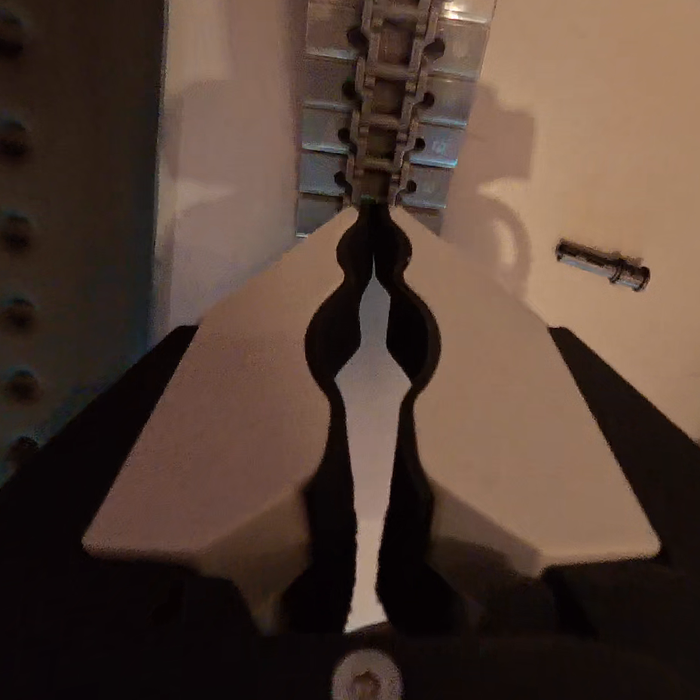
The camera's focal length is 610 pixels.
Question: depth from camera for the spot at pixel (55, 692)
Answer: Somewhere near 0.055 meters.

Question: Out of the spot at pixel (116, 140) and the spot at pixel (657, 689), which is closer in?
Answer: The spot at pixel (657, 689) is closest.

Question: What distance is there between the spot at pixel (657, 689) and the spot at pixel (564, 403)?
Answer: 0.036 meters

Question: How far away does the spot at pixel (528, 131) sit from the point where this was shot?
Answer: About 0.143 meters.

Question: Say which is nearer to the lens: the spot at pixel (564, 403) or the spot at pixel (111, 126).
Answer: That's the spot at pixel (564, 403).

